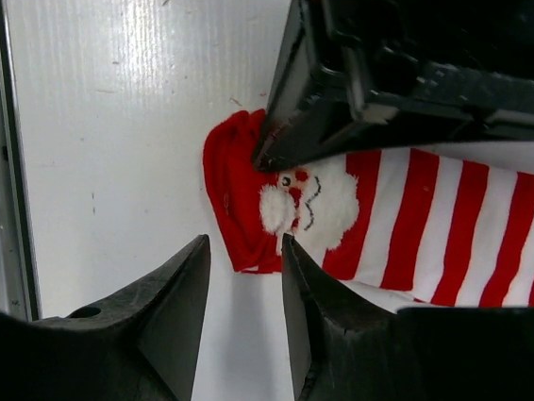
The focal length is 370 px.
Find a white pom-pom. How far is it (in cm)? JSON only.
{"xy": [275, 206], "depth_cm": 18.6}
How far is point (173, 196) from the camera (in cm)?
19.5
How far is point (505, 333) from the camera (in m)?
0.032
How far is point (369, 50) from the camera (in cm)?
8.9
